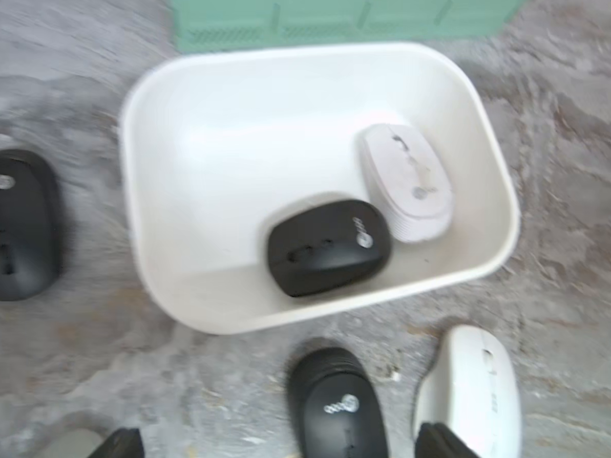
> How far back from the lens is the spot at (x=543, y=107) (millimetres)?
approx. 367 mm
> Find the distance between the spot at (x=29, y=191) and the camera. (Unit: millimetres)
approx. 207 mm
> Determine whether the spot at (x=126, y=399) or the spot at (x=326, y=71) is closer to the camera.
the spot at (x=126, y=399)
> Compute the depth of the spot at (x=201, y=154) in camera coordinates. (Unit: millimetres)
approx. 263 mm
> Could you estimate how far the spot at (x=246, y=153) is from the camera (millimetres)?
approx. 278 mm
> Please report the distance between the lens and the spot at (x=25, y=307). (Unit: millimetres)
approx. 212 mm
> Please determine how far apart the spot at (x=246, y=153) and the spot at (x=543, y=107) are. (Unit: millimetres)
approx. 303 mm
